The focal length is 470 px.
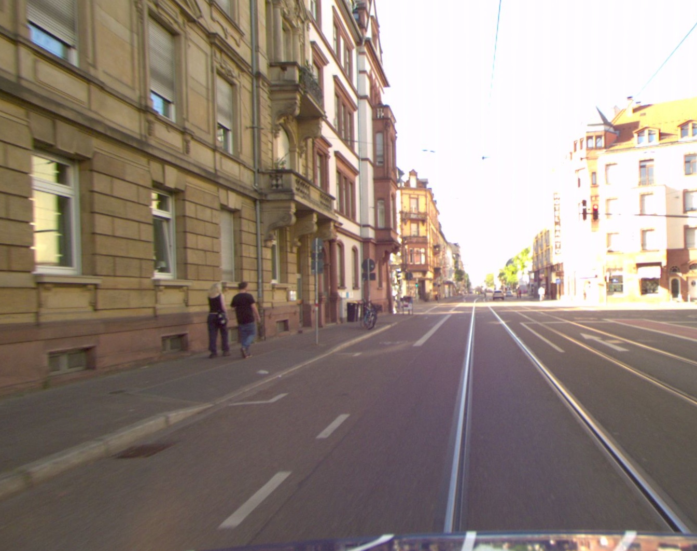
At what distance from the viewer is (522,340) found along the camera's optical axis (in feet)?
46.6

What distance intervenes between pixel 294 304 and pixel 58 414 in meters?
11.0

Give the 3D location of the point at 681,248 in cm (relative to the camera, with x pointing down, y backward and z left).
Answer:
(-273, -3904, -3181)

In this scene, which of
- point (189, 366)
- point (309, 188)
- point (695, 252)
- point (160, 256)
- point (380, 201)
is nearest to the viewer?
point (189, 366)

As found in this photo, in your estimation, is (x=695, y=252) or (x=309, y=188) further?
(x=695, y=252)

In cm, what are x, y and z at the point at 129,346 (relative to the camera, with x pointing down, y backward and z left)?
(144, -1067, 406)

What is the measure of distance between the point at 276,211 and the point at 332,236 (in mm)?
4357

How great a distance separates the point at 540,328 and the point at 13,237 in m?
15.9

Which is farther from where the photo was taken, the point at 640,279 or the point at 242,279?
the point at 640,279

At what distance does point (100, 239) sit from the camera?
10221 mm

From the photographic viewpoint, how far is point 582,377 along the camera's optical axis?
25.5 feet

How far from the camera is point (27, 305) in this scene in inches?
347

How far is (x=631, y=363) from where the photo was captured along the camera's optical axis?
8816 mm

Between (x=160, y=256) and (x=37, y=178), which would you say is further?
(x=160, y=256)

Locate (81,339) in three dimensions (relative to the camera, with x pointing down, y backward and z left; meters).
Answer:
(1.13, -9.55, 4.35)

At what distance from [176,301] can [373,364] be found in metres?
4.71

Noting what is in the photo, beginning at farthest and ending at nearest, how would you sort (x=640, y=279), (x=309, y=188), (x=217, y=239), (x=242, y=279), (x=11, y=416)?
1. (x=640, y=279)
2. (x=309, y=188)
3. (x=242, y=279)
4. (x=217, y=239)
5. (x=11, y=416)

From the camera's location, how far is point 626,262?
4227cm

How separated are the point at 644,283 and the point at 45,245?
153 feet

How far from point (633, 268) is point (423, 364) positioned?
134ft

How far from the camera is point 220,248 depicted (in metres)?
14.7

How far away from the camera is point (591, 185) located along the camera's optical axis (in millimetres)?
44460

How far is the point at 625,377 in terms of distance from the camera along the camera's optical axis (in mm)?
7484
